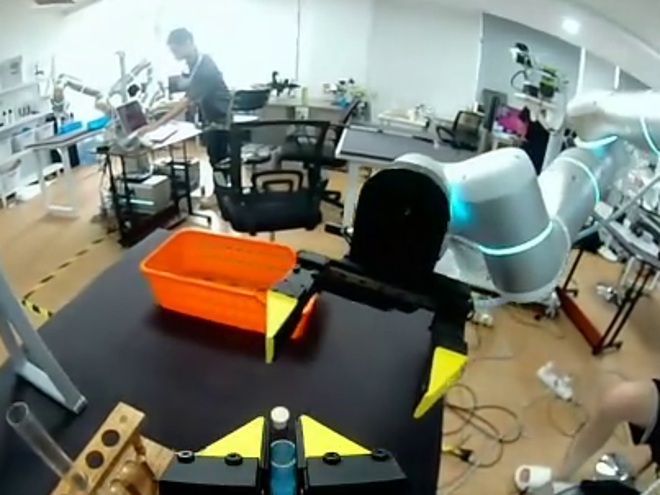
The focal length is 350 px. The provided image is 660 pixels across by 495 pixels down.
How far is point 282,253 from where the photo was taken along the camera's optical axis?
2.017 feet

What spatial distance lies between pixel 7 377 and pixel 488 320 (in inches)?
81.29

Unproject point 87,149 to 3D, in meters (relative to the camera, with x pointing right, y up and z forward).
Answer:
(-3.391, 1.542, 3.994)

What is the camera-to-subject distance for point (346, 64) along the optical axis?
454.5cm

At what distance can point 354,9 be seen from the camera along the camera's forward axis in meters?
4.14

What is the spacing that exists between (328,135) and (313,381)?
2.83 m

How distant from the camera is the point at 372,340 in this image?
21.86 inches

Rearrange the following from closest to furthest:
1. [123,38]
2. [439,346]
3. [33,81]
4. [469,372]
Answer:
[439,346]
[469,372]
[33,81]
[123,38]

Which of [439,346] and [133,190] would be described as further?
[133,190]

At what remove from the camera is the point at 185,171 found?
2562 millimetres

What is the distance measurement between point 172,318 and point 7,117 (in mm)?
4580

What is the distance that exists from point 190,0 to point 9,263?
15.782 ft

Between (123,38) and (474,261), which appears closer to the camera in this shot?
(474,261)

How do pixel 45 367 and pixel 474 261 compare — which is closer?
pixel 45 367

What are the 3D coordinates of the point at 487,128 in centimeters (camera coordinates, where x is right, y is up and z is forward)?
(220.5, 168.0, 429.9)

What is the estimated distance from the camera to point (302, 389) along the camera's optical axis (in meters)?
0.45

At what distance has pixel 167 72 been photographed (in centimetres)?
499.4

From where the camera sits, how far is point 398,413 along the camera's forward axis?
432mm

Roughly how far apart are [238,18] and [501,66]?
156.04 inches

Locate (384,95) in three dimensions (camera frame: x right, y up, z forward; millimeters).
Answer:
(822, 2182, 4645)

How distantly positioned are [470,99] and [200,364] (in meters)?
5.18

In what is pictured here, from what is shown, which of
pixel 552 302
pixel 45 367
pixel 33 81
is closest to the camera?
pixel 45 367

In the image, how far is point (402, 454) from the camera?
37.5 cm
